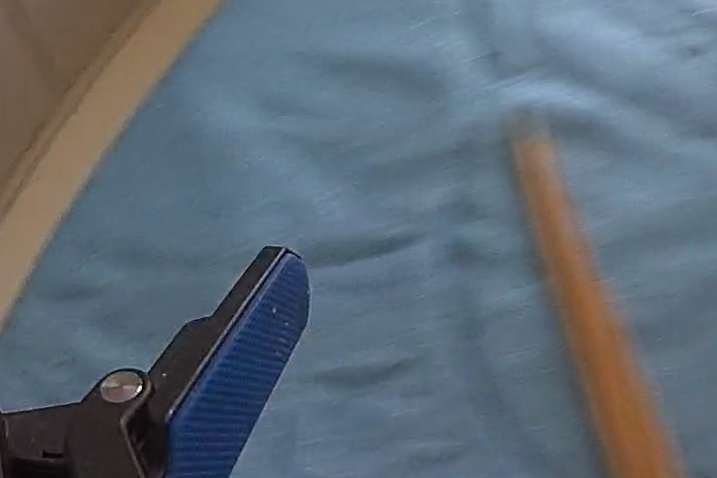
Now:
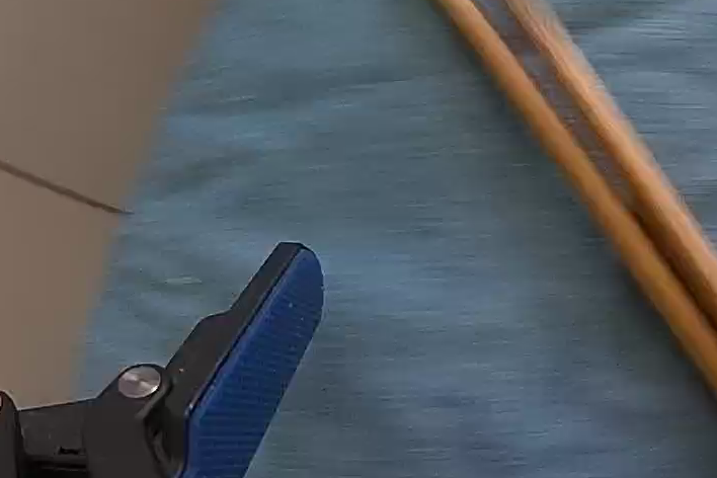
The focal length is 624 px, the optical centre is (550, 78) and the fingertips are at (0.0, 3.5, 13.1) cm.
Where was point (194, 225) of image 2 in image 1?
[73, 326]
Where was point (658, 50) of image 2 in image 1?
[356, 284]
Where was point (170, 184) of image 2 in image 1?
[56, 294]
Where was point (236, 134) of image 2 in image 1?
[101, 274]
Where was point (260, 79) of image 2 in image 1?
[117, 244]
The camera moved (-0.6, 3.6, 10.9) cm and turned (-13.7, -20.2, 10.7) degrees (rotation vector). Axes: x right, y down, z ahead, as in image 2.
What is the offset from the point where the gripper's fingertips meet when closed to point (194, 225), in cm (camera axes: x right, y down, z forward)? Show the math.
Match in image 1: (73, 326)
Lens distortion: too large to triangulate
Depth ≈ 14.4 cm
Right of the camera ≈ -9.5 cm
Down from the camera ≈ 3.9 cm
From the fingertips = (right, down, depth) − fingertips = (-9.5, 3.9, 14.4) − (0.0, 3.5, 13.1) = (-9.5, 0.4, 1.3) cm
Between the fingers? no
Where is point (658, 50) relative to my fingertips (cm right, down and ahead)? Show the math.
Match in image 1: (356, 284)
Lens distortion: too large to triangulate
Depth ≈ 14.9 cm
Right of the camera = (x − centre x) × depth / focal length = (658 − 550) × 14.9 / 624 = 2.6 cm
Down from the camera = (y − centre y) × depth / focal length = (50 − 78) × 14.9 / 624 = -0.7 cm
From the fingertips = (right, down, depth) − fingertips = (2.6, -0.7, 14.9) − (0.0, 3.5, 13.1) = (2.6, -4.2, 1.8) cm
Between the fingers? no
